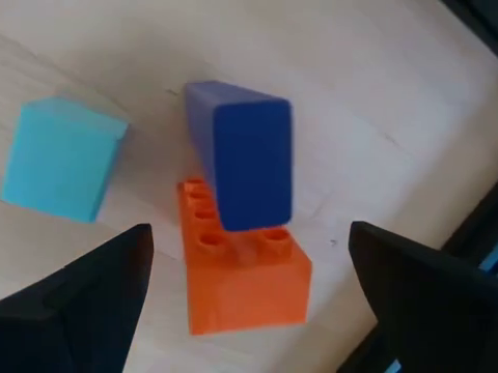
**Question:** lateral delta fingertips to the mint-teal cube at pixel x=59, y=158
Give it in cm. Use a full sentence.
**Answer:** The arm's lateral step to align the jaws with the mint-teal cube at pixel x=59, y=158 is 5.5cm to the left.

**Question:** Left/right offset of the orange-red studded block at pixel x=241, y=260 with respect to the end effector in cm? Use a full sentence.
**Answer:** Seen from the wrist camera, the orange-red studded block at pixel x=241, y=260 is offset from the fingertips by 0.5cm to the left.

**Question:** The purple bar at pixel x=241, y=154, left or right of the fingertips, and how much in cm? Use a full sentence.
**Answer:** For the fingers to line up with the purple bar at pixel x=241, y=154, the hand should shift 0.6cm to the left.

**Question:** To point my fingers straight at the mint-teal cube at pixel x=59, y=158, up or down in my image? Use a full sentence.
**Answer:** For pointing at the mint-teal cube at pixel x=59, y=158, the required shift in the wrist image is up.

